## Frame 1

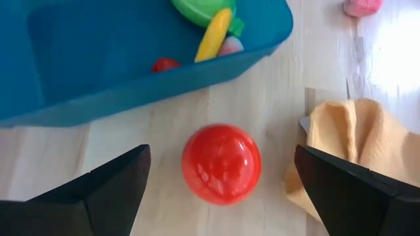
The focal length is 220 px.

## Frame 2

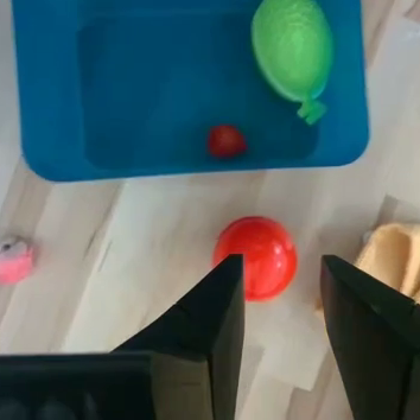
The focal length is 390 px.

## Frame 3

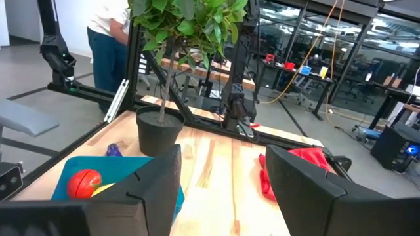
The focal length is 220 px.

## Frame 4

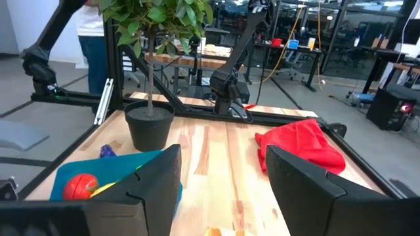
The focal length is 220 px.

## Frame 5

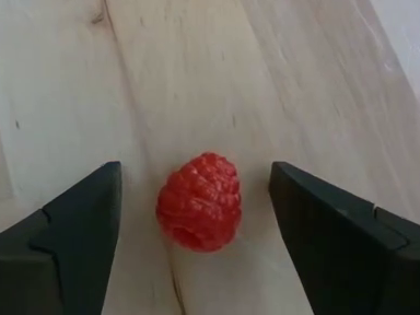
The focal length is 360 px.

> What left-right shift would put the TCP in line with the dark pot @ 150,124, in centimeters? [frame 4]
left: 13.9 centimeters
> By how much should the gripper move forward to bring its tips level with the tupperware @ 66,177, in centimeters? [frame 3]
19.1 centimeters
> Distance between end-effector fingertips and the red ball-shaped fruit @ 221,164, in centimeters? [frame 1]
2.6 centimeters
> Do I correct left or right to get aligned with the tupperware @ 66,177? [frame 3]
left
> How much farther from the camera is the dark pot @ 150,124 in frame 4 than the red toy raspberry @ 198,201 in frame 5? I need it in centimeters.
37.9 centimeters
